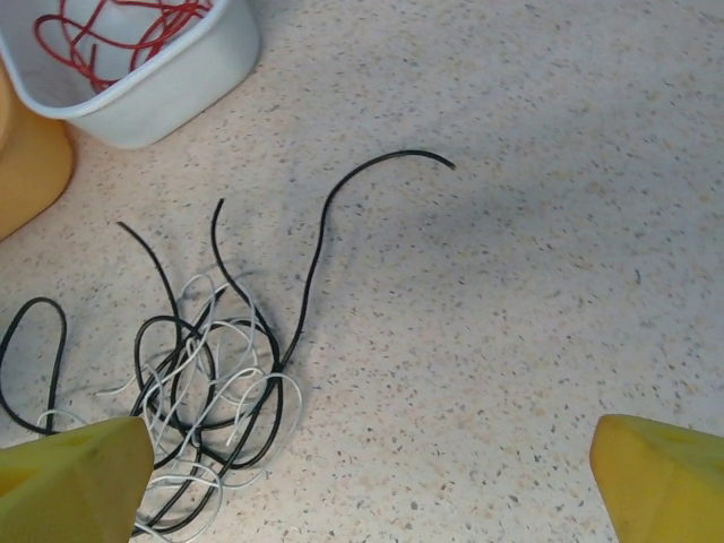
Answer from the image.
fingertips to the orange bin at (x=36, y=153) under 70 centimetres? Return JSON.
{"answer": true}
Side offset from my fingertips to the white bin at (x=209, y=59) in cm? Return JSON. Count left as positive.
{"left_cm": 10.2}
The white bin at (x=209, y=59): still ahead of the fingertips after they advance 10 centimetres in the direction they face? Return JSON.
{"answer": true}
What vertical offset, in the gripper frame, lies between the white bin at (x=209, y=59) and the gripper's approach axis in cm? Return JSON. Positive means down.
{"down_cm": -7.2}
